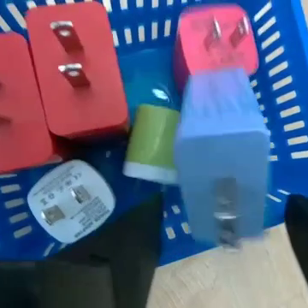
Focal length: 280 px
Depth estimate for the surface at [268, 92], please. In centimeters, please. It's about 13.0 cm away.
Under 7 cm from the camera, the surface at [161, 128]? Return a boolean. false
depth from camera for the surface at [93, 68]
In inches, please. 4.1 in, roughly.
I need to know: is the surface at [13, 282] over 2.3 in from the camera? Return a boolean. false
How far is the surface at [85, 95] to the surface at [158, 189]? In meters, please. 0.071 m or so.
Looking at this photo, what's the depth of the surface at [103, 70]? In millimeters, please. I'd say 104 mm.
